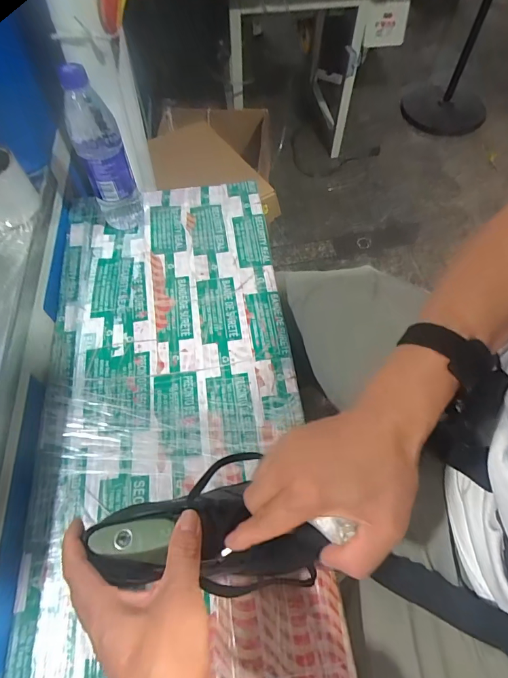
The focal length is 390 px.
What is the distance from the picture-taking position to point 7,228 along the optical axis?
1.707 feet

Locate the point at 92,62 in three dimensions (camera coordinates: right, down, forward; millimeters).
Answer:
(-220, -374, 532)

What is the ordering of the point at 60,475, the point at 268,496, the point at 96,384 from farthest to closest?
the point at 96,384
the point at 60,475
the point at 268,496

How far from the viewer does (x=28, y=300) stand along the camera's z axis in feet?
1.673

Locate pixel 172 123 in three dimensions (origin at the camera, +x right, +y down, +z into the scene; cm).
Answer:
(-26.0, -69.0, 125.7)

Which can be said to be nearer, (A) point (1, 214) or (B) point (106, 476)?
(B) point (106, 476)

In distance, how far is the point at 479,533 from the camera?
1.054 feet

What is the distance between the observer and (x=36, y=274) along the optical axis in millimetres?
541

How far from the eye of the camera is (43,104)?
591 millimetres

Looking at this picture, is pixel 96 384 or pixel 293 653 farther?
pixel 96 384

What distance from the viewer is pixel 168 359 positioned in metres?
0.519

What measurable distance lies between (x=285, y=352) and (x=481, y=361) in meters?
0.257

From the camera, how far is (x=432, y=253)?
150.0 centimetres

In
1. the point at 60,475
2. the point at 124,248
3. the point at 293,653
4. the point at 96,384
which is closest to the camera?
the point at 293,653

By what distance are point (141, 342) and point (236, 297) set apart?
14.6cm

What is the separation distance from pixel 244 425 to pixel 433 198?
1.753m

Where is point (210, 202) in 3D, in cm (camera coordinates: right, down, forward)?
(-7.4, -23.4, 67.1)

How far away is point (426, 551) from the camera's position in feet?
1.248

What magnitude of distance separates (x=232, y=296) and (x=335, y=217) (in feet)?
3.828

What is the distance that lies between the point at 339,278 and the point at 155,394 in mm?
307

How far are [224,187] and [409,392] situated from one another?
1.707 feet

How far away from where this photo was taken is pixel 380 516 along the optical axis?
0.271m

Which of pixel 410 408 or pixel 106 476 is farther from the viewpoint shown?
pixel 106 476
